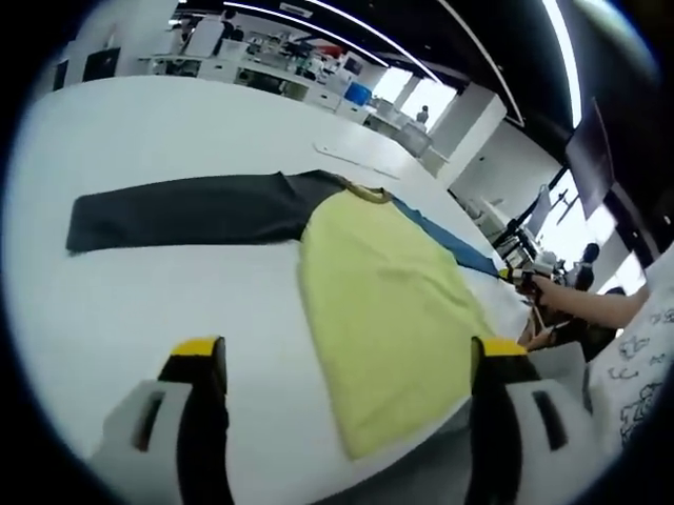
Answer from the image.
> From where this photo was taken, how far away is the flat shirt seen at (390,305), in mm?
267
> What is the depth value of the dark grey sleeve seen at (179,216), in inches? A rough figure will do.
8
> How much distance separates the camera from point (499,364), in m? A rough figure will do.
0.07
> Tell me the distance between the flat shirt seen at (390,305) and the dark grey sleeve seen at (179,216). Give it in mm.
274
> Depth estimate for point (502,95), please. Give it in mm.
2821
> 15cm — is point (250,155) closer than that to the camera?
no
